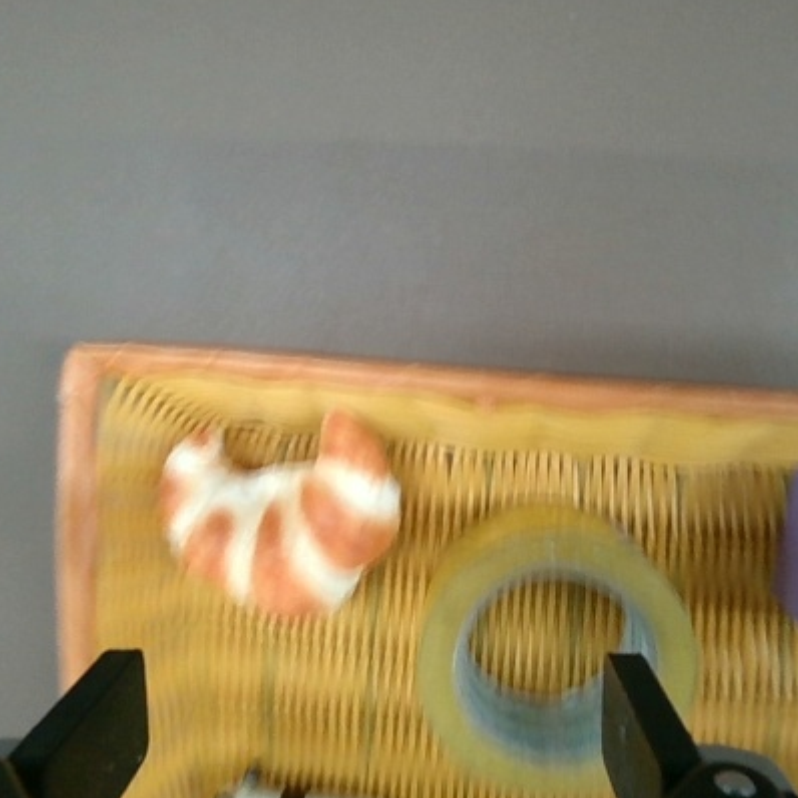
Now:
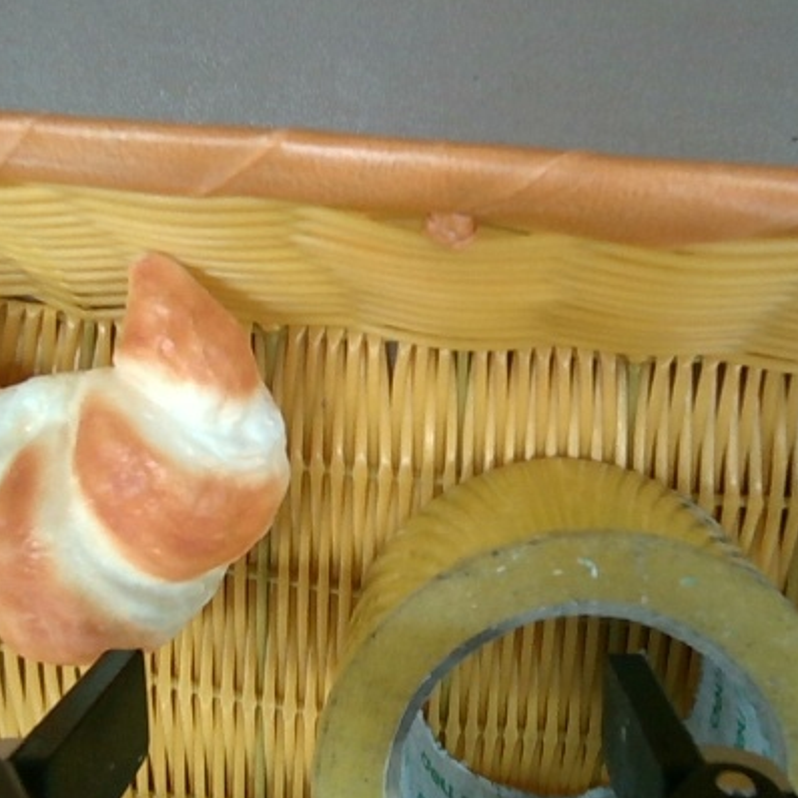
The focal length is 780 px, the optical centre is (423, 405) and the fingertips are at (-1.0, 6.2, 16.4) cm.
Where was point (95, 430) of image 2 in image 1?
[310, 497]
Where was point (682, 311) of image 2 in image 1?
[600, 436]
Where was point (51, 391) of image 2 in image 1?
[278, 474]
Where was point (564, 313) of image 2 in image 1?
[542, 434]
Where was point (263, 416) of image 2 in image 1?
[390, 490]
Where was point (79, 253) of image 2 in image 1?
[298, 405]
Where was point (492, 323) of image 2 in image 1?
[505, 439]
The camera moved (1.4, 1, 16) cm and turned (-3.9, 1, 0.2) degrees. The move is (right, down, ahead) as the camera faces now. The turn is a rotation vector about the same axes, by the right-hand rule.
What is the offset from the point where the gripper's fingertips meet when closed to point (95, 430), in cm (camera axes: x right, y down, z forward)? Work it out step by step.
Match in image 1: (310, 497)
Lens distortion: small
Corrected for the turn = (310, 497) rotated by (3.9, -1, -0.2) degrees = (297, 444)
Disparity in x = 297 − 95 = 202 px
Pixels from centre = 297 − 423 = -126 px
Depth = (focal length × move right − pixels from centre × move ahead) ÷ disparity = (780 × 1.4 − (-126) × 16) ÷ 202 = (1092 − (-2016)) ÷ 202 = 3108 ÷ 202 = 15.4 cm
Right of the camera = (x − centre x) × depth ÷ focal length = (95 − 423) × 15.4 ÷ 780 = -6.5 cm
Down from the camera = (y − centre y) × depth ÷ focal length = (430 − 405) × 15.4 ÷ 780 = 0.5 cm
From the fingertips = (right, down, depth) − fingertips = (-6.5, 0.5, 15.4) − (-1.0, 6.2, 16.4) = (-5.5, -5.7, -1.0) cm
Between the fingers? no
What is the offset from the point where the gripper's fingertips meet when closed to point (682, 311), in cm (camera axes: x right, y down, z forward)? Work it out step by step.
Match in image 1: (600, 436)
Lens distortion: small
Corrected for the turn = (600, 436) rotated by (3.9, -1, -0.2) degrees = (586, 382)
Disparity in x = 586 − 682 = -96 px
Pixels from centre = 586 − 423 = 163 px
Depth = (focal length × move right − pixels from centre × move ahead) ÷ disparity = (780 × 1.4 − 163 × 16) ÷ (-96) = (1092 − 2608) ÷ (-96) = -1516 ÷ (-96) = 15.8 cm
Right of the camera = (x − centre x) × depth ÷ focal length = (682 − 423) × 15.8 ÷ 780 = 5.2 cm
Down from the camera = (y − centre y) × depth ÷ focal length = (311 − 405) × 15.8 ÷ 780 = -1.9 cm
From the fingertips = (right, down, depth) − fingertips = (5.2, -1.9, 15.8) − (-1.0, 6.2, 16.4) = (6.2, -8.1, -0.6) cm
Between the fingers? no
